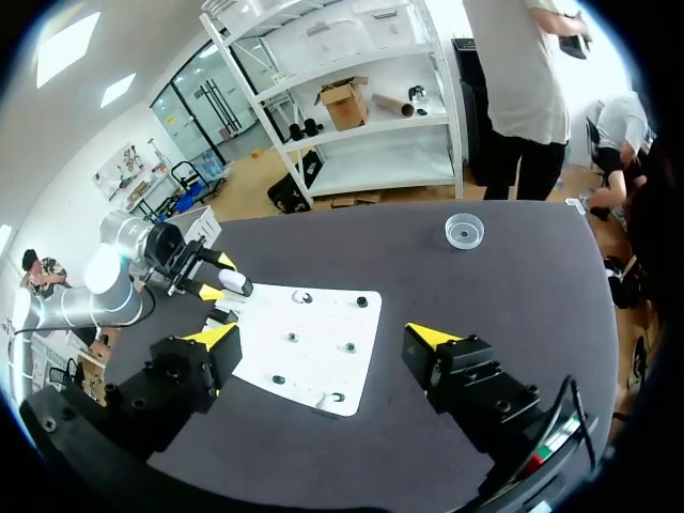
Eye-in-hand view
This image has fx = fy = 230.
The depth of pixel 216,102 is 109.7 inches.
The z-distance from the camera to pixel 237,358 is 3.7 inches.
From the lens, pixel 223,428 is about 8.7 inches away.
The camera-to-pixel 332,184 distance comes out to 65.0 inches.
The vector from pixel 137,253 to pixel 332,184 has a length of 58.2 inches.
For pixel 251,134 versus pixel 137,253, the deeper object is pixel 251,134.
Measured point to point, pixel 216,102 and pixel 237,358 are 160.5 inches apart.
